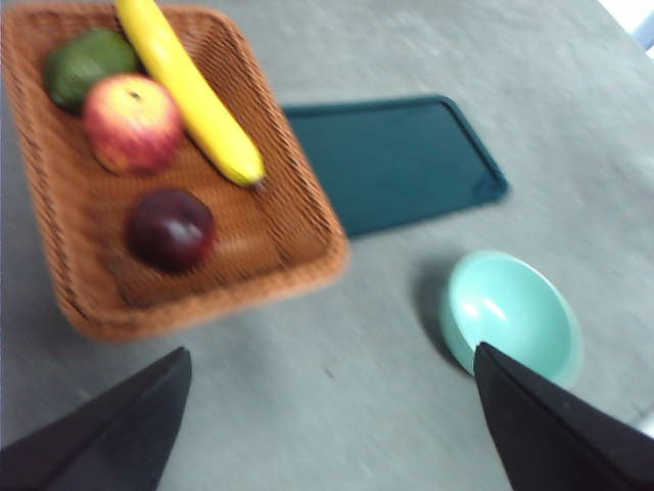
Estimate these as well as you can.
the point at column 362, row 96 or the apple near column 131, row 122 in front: The apple near column 131, row 122
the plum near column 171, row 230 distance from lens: 31 cm
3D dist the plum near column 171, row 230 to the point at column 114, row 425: 24 cm
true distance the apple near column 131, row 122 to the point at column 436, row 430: 33 cm
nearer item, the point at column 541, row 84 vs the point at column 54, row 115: The point at column 54, row 115
